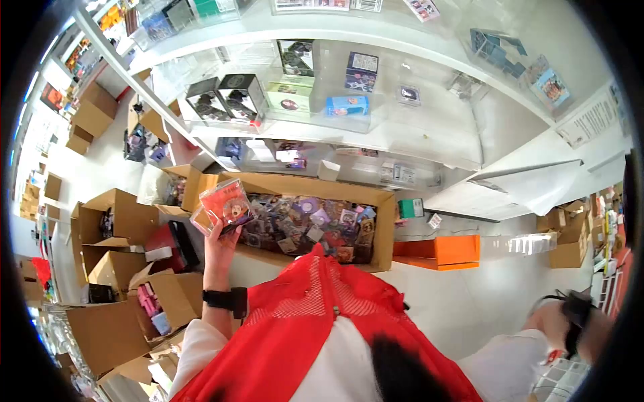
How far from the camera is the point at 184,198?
3.183ft

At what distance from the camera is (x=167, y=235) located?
1166mm

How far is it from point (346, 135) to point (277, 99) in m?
0.252

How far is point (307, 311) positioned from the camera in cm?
29.3

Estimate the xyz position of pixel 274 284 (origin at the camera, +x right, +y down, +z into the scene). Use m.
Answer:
(-0.109, 0.185, 0.416)

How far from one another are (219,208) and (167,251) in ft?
3.190

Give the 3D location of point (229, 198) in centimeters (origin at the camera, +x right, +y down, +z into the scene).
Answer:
(-19.3, -0.4, 39.0)

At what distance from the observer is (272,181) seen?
1.210 m

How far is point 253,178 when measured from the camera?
1.178m

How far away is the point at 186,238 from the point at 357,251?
3.622 ft

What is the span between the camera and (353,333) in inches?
8.55

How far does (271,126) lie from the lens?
641 mm

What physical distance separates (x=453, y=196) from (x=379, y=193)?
0.547 m

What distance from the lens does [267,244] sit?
1141 mm

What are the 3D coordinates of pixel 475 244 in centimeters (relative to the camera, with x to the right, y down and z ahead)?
(55.8, 16.5, 60.1)

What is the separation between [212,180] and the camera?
1.151 m

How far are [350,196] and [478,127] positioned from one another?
77.2cm
